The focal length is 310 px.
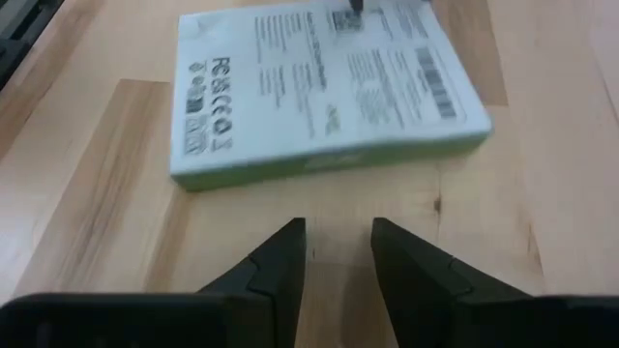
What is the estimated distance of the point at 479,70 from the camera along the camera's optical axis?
0.133 m

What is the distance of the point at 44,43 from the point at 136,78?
54 millimetres

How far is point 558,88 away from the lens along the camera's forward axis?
129mm

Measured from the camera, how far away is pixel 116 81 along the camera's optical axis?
0.426ft

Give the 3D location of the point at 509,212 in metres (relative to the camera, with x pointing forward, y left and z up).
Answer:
(0.107, -0.068, -0.013)

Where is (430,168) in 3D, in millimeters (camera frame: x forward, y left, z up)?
(112, -43, 2)

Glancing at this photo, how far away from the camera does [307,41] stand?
0.405 feet

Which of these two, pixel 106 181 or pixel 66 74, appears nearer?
pixel 106 181

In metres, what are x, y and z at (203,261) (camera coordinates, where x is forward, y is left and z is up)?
(0.101, 0.035, -0.028)

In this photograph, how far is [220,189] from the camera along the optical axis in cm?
11.1

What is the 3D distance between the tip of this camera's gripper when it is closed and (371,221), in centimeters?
1.1

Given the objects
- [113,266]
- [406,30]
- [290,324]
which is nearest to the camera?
[290,324]

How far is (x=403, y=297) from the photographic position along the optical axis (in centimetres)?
8.0

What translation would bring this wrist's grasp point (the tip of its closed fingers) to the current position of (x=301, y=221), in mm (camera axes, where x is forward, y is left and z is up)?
(-9, 13, 4)

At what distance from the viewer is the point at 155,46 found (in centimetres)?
13.7

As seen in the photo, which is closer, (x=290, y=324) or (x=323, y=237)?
(x=290, y=324)

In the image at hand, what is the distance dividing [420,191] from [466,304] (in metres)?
0.058

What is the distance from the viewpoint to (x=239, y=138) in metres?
0.104

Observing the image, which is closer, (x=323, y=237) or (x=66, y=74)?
(x=323, y=237)

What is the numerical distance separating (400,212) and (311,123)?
0.043 metres

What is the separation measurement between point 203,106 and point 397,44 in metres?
0.077

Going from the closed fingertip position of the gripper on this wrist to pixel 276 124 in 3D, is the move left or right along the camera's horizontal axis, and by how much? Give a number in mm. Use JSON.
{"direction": "left", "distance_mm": 22}

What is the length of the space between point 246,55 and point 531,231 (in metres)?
0.119

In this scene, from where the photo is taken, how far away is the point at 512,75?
132 mm

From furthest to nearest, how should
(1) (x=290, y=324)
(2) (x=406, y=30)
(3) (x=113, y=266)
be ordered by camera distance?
1. (2) (x=406, y=30)
2. (3) (x=113, y=266)
3. (1) (x=290, y=324)

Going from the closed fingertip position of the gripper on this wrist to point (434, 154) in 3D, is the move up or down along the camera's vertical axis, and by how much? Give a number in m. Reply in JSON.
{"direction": "up", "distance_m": 0.026}

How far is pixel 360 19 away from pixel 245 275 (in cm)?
11.1
